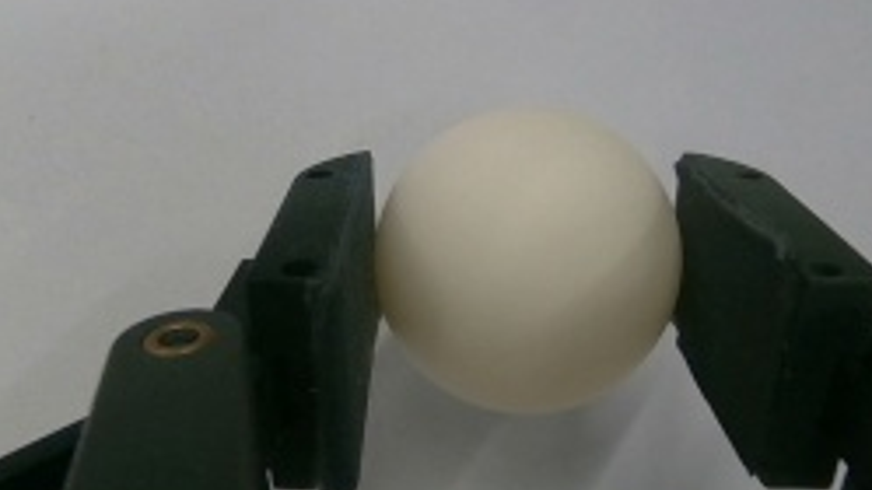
Prompt: is the white ball thinner than 6.4 centimeters across
1: No 2: Yes
Response: 2

Prompt: Estimate depth: the white ball.
1: 4.6 centimeters 2: 16.8 centimeters 3: 8.8 centimeters 4: 31.9 centimeters
Response: 3

